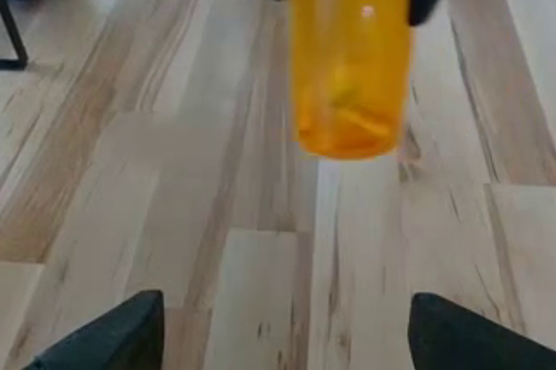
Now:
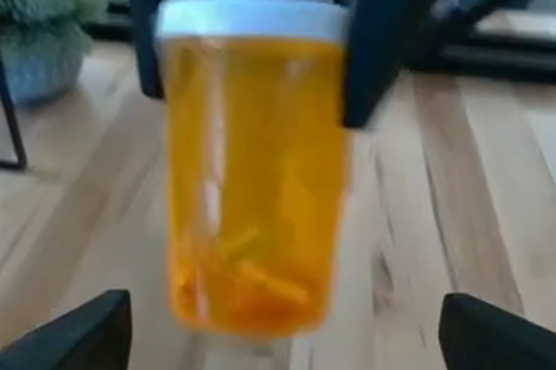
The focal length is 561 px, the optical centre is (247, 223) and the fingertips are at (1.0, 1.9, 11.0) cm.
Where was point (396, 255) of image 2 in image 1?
[422, 122]
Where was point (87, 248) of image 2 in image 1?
[97, 138]
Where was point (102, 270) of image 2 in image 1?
[115, 159]
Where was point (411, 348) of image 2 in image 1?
[441, 214]
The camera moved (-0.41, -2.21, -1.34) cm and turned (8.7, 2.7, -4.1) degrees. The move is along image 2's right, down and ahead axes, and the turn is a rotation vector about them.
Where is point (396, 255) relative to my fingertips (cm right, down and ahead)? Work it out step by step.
Same point in image 1: (422, 122)
Lens distortion: small
With the camera's turn undone = (422, 122) rotated by (-8.7, -2.7, 4.1) degrees = (395, 220)
Disparity in y = 220 - 255 = -35 px
Pixels from centre = 220 - 223 = -3 px
Depth = (focal length * move down - pixels from centre * move ahead) / disparity = (561 * (-2.21) - (-3) * (-1.34)) / (-35) = (-1239.81 - 4.02) / (-35) = -1243.83 / (-35) = 35.5 cm
Right of the camera = (x - centre x) * depth / focal length = (396 - 247) * 35.5 / 561 = 9.4 cm
Down from the camera = (y - centre y) * depth / focal length = (255 - 223) * 35.5 / 561 = 2.0 cm
Offset = (right, down, depth) - fingertips = (9.4, 2.0, 35.5) - (1.0, 1.9, 11.0) = (8.4, 0.1, 24.5) cm
Between the fingers? no
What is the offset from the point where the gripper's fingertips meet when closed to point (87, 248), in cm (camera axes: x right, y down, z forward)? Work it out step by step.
Same point in image 1: (97, 138)
Lens distortion: small
With the camera's turn undone = (97, 138) rotated by (-8.7, -2.7, 4.1) degrees = (74, 212)
Disparity in y = 212 - 248 = -36 px
Pixels from centre = 212 - 223 = -11 px
Depth = (focal length * move down - pixels from centre * move ahead) / disparity = (561 * (-2.21) - (-11) * (-1.34)) / (-36) = (-1239.81 - 14.74) / (-36) = -1254.55 / (-36) = 34.8 cm
Right of the camera = (x - centre x) * depth / focal length = (87 - 247) * 34.8 / 561 = -9.9 cm
Down from the camera = (y - centre y) * depth / focal length = (248 - 223) * 34.8 / 561 = 1.6 cm
Offset = (right, down, depth) - fingertips = (-9.9, 1.6, 34.8) - (1.0, 1.9, 11.0) = (-10.9, -0.3, 23.8) cm
Between the fingers? no
